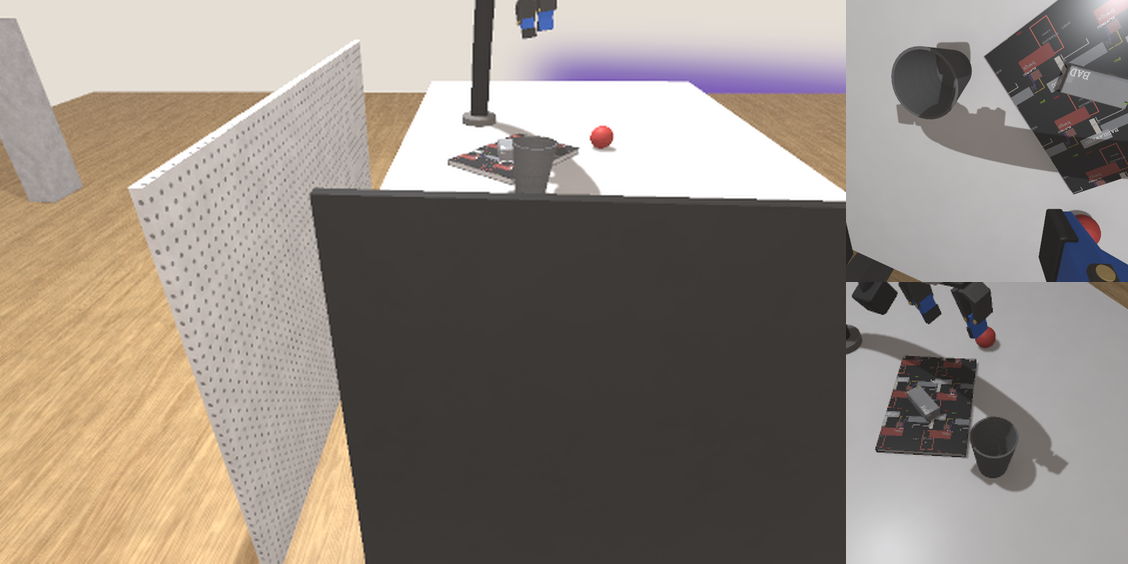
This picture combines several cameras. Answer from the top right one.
What is the depth value of the spot at (912, 263)? A rough figure will do. 56 centimeters.
how far apart the cup at (930, 80) and the book at (1077, 123)
A rough figure will do. 21 centimeters.
Range to the cup at (930, 80)? A rough figure will do. 31 centimeters.
